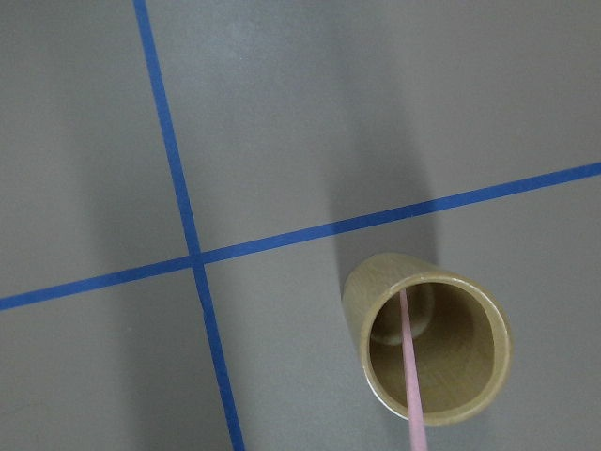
please estimate depth for the pink chopstick near (410,371)
[centimeters]
Answer:
24.6cm
Range to pixel (310,373), in centimeters?
Answer:
35.9cm
Find the depth of pixel (443,124). [centimeters]
Answer:
35.0cm
does the camera sit more than 50cm from pixel (553,227)
Answer:
No
In this picture, how far from the camera is pixel (183,323), in centimeters?
Answer:
36.1cm
Pixel (292,235) — depth, in centimeters?
Answer:
35.6cm
How far is pixel (172,184) from me, looking through this camera, in centimeters?
Answer:
35.8cm
Distance of pixel (487,420) from the lens, in centimeters?
Answer:
35.5cm
